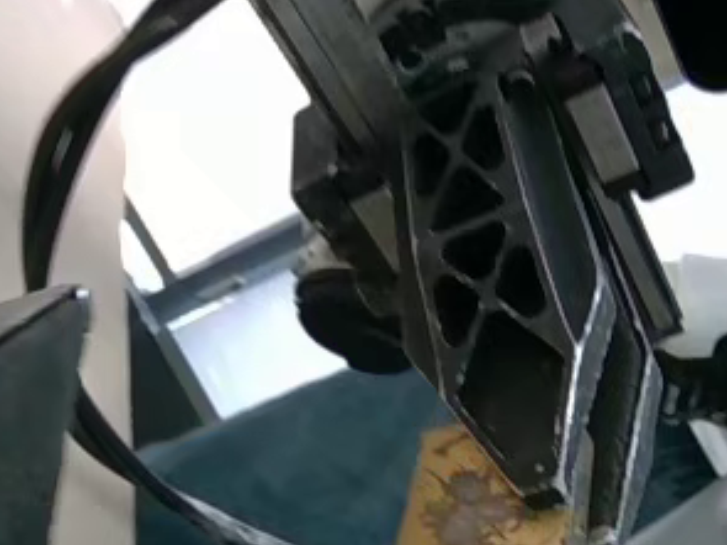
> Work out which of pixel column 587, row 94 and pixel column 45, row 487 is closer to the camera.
Pixel column 45, row 487
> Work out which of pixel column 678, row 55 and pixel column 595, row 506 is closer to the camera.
Pixel column 595, row 506
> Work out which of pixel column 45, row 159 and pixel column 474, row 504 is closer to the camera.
Pixel column 474, row 504
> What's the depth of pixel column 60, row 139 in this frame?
Approx. 7.6 inches
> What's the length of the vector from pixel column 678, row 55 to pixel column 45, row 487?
Approx. 5.5 inches
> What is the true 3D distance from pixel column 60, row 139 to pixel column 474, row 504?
Approx. 4.6 inches
